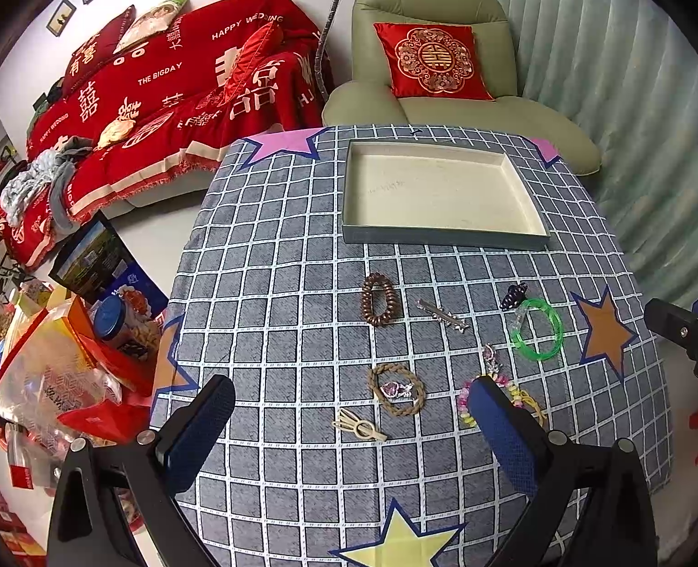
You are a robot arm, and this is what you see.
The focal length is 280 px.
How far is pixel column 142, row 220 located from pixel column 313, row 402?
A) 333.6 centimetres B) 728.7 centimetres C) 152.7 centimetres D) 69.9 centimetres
C
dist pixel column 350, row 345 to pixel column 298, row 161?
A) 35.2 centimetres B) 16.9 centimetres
A
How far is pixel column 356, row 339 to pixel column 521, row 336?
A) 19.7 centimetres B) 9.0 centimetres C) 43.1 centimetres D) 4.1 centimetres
A
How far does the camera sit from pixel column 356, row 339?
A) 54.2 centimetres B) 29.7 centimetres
B
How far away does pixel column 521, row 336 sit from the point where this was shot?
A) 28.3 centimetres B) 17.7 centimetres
A
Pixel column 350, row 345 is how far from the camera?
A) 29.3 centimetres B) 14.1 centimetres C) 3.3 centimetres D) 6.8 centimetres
A
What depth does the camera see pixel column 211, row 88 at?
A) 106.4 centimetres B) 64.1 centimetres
A
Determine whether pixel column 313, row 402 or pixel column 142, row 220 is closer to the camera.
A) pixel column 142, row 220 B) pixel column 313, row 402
B
